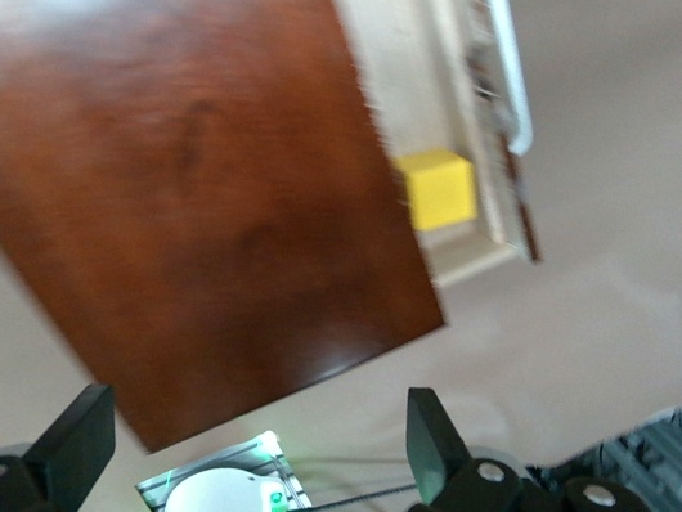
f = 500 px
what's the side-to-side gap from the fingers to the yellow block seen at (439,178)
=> Right: 12.3 cm
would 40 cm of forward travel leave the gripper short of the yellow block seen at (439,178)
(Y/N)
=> N
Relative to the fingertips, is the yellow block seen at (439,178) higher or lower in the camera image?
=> Higher
